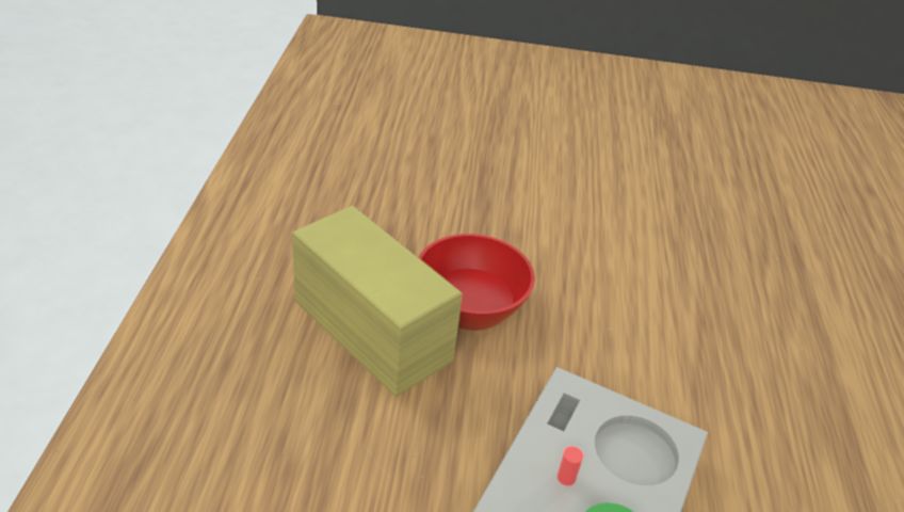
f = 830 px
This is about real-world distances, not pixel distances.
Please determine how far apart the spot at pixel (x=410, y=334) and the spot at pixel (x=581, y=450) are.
approx. 8.8 centimeters

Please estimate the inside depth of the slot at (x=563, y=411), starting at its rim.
approx. 1.3 centimeters

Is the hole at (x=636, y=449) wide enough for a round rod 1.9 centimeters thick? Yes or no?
yes

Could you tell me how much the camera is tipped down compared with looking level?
approx. 40°

